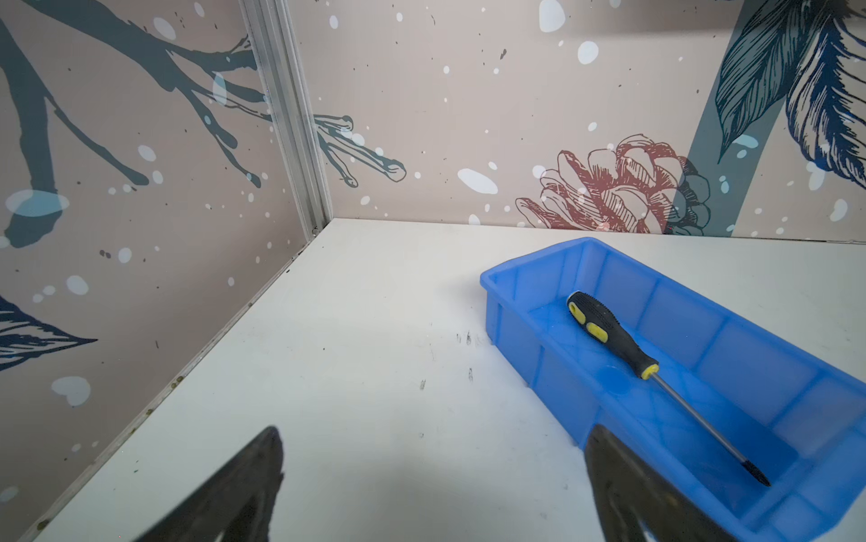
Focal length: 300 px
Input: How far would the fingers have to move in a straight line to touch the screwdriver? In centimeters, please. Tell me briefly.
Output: Around 21.1 cm, I'd say.
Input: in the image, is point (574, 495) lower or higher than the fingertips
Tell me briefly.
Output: Point (574, 495) is lower in the image.
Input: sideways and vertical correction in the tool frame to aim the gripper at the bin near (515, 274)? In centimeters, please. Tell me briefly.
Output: Move 7.4 cm to the right and 3.9 cm down.
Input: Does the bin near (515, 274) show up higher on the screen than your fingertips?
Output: Yes.
